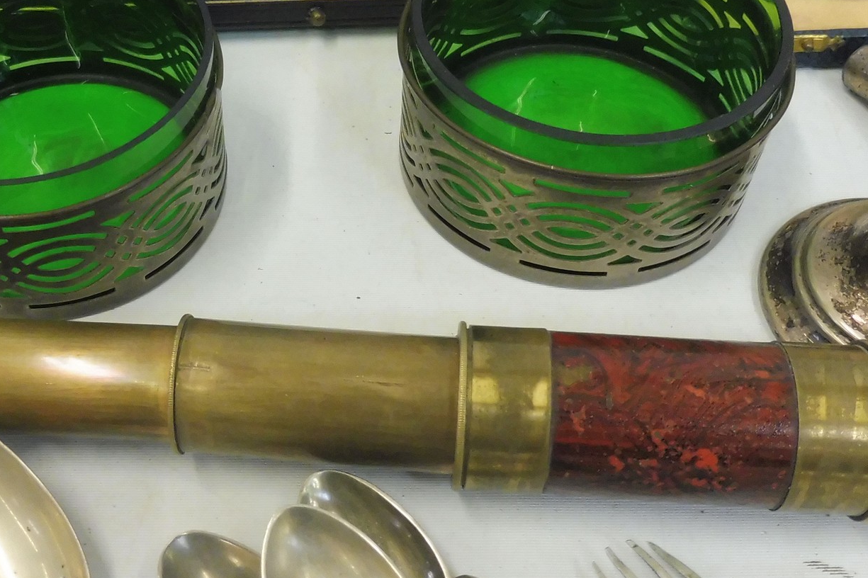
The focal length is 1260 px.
how much behind the green glass rim located at (x=61, y=173) is the surface at (x=343, y=134)
(in centimetres) Roughly is fine. Write numbers in words. -> Nine centimetres
how much behind the telescope brass barrel located at (x=392, y=403) is the green glass bowl located at (x=588, y=93)
(in centimetres) Roughly is fine. Write numbers in words. -> Eight centimetres
how much behind the surface at (x=499, y=280) is the surface at (x=270, y=100)
(in centimetres) Roughly is fine. Write numbers in words. -> Five centimetres
How far off is the surface at (x=510, y=387) from whoever took this picture (centimetres)? Roughly is fine. Write numbers in words. -> Twenty-nine centimetres
I want to know how far the telescope brass barrel located at (x=392, y=403) is from the green glass bowl located at (x=588, y=93). (in centimetres) Roughly is fine. Write numbers in words. -> Thirteen centimetres
What is the distance between the green glass rim located at (x=61, y=173) and the surface at (x=343, y=134), measured point to point (centimetres)? Roughly is fine. Write numbers in words. -> Eleven centimetres
